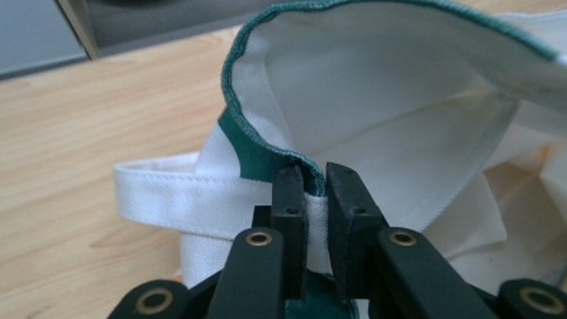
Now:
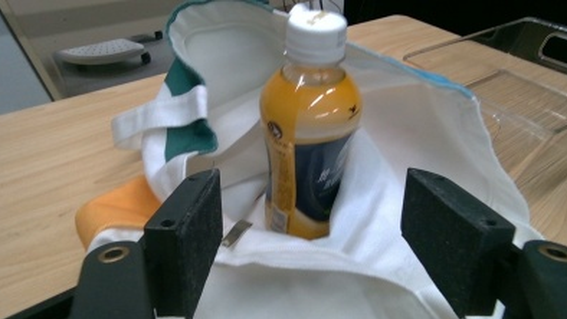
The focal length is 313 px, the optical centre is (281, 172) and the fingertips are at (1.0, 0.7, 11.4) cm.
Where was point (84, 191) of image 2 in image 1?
[73, 265]
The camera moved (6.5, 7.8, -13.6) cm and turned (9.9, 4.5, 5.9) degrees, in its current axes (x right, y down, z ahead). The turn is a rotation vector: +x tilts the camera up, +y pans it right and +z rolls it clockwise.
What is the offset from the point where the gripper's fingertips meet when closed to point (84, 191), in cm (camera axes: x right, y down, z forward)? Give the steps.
Same point in image 1: (73, 265)
Lens distortion: small
With the camera's turn undone = (73, 265) rotated by (-9.9, -4.5, -5.9) degrees = (32, 362)
Parallax in y = 362 − 191 = 171 px
Pixels from centre = 362 − 172 = 190 px
Depth = (focal length × move down − pixels from centre × move ahead) / parallax = (313 × 7.8 − 190 × (-13.6)) / 171 = (2441.4 − (-2584)) / 171 = 5025.4 / 171 = 29.4 cm
Right of the camera ≈ -18.7 cm
Down from the camera ≈ 1.8 cm
Offset = (right, down, depth) − fingertips = (-18.7, 1.8, 29.4) − (1.0, 0.7, 11.4) = (-19.7, 1.1, 18.0) cm
Is that point where the fingertips would close? no
